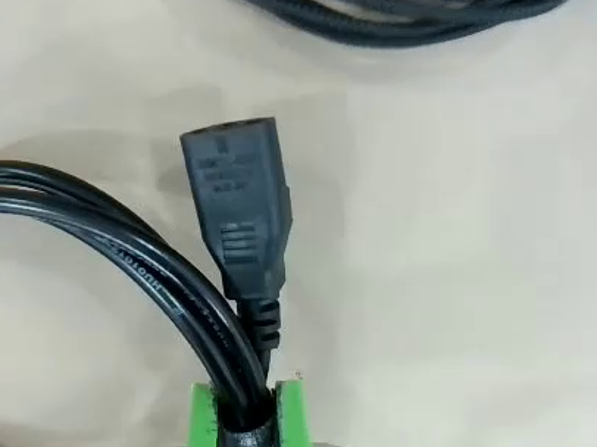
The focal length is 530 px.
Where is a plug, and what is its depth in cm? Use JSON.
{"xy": [238, 203], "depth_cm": 12.1}
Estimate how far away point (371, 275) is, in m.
0.169
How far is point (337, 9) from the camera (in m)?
0.131
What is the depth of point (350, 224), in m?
0.162
